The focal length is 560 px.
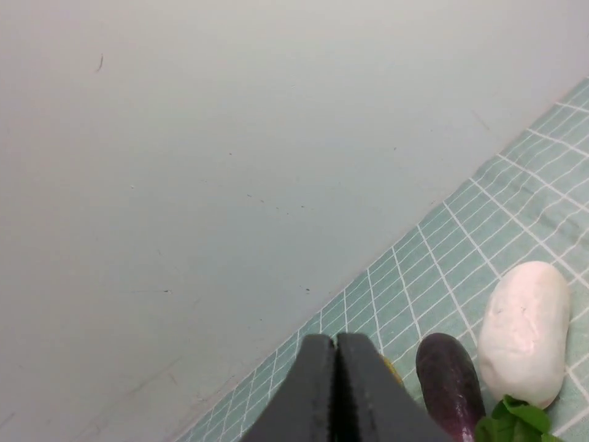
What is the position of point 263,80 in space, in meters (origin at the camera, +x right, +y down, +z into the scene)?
(-0.038, -0.174, 0.693)

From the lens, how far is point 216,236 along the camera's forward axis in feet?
2.523

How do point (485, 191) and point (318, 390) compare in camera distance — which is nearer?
point (318, 390)

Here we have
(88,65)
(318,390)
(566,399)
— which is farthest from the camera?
(88,65)

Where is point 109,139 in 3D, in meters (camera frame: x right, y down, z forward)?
(-0.227, -0.101, 0.700)

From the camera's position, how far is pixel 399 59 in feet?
2.303

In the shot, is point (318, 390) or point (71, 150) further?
point (71, 150)

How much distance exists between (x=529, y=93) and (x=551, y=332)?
1.544 ft

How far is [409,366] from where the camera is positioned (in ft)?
1.707

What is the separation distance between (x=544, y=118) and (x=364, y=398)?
0.733 m

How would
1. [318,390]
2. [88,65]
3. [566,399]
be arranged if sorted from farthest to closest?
[88,65] > [566,399] > [318,390]

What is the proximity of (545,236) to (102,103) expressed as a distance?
517 millimetres

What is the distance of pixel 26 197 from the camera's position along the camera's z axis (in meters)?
0.717

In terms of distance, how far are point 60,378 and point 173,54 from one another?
496 millimetres

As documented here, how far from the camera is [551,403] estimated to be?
0.336 meters

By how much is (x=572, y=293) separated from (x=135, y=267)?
559mm

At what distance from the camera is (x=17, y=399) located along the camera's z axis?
833 millimetres

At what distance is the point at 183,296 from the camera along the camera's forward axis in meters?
0.799

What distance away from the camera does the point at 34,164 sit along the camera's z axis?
70.3cm

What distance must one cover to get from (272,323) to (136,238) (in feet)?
0.765

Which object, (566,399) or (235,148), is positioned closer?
(566,399)

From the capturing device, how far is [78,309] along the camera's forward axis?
78.6cm

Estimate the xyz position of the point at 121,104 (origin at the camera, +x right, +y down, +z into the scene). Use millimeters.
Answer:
(-208, -140, 685)
